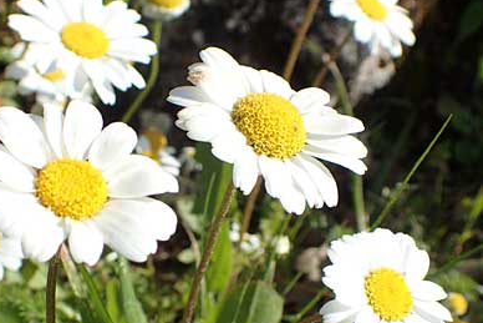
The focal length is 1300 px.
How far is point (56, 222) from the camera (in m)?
0.196
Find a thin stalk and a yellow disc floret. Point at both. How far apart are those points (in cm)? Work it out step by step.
Thin stalk: pixel (194, 291), depth ≈ 22.8 cm
Yellow disc floret: pixel (270, 125), depth ≈ 21.2 cm
Difference in the image plane ≈ 3.1 cm
Depth difference = 22.8 - 21.2 = 1.6 cm
Straight-line distance = √(difference in the image plane² + depth difference²) = √(3.1² + 1.6²) = 3.5 cm
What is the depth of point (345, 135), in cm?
21.9
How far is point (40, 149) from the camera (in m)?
0.205
